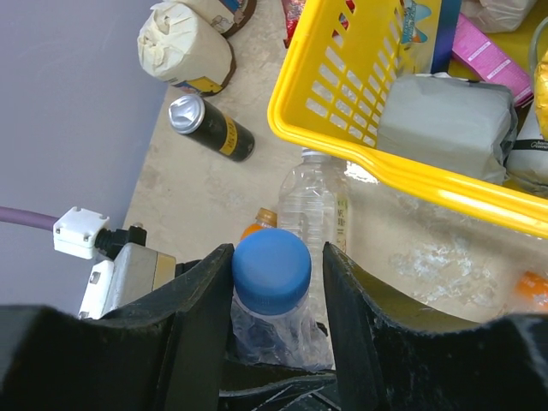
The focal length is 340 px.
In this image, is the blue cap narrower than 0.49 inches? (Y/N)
N.

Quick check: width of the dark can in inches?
Maybe 2.0 inches.

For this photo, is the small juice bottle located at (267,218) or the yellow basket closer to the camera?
The nearer one is the yellow basket.

